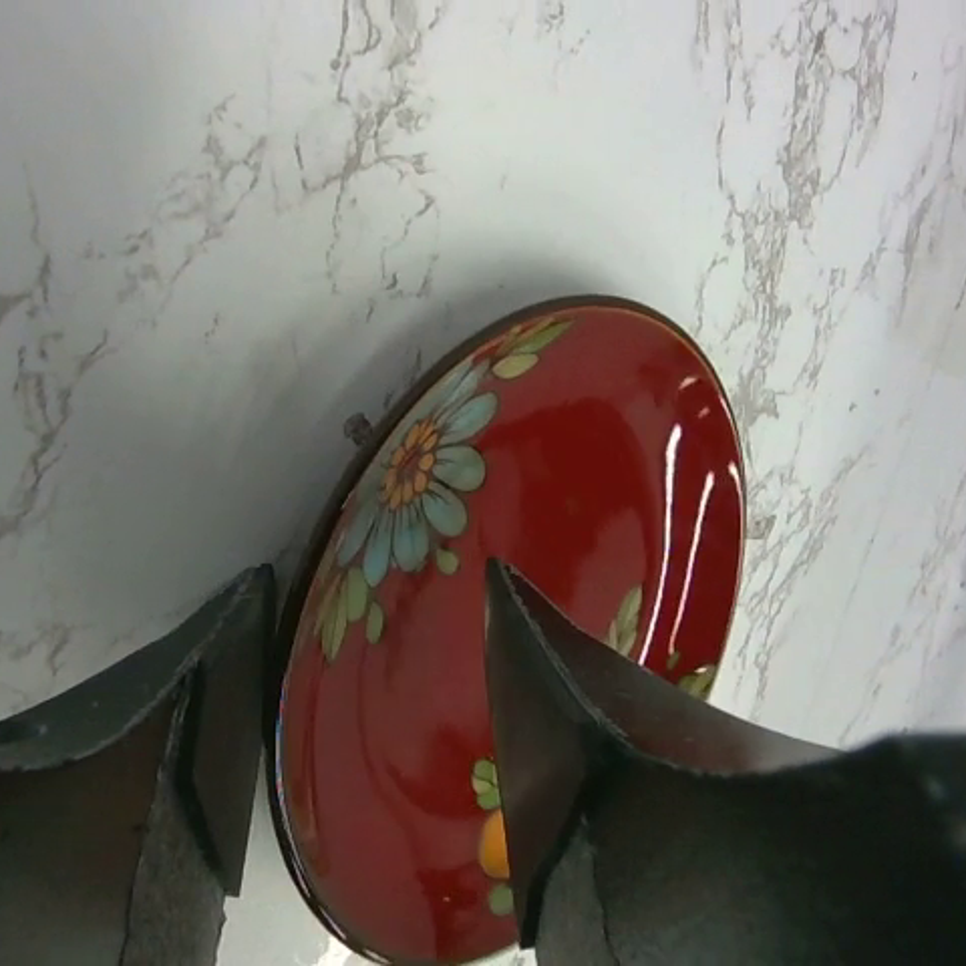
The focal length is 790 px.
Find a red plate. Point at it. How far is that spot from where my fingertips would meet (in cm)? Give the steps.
Where the fingertips would meet: pixel (374, 585), depth: about 14.9 cm
Red plate: pixel (574, 484), depth: about 19.3 cm
Forward = object depth - fingertip depth = 19.3 - 14.9 = 4.4 cm
Right of the fingertips: about 4.8 cm
Down from the fingertips: about -1.9 cm
Straight-line distance = sqrt(forward^2 + right^2 + down^2) = sqrt(4.4^2 + 4.8^2 + (-1.9)^2) = 6.8 cm
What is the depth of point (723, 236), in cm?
22.2
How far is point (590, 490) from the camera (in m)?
0.20
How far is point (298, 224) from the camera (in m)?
0.14
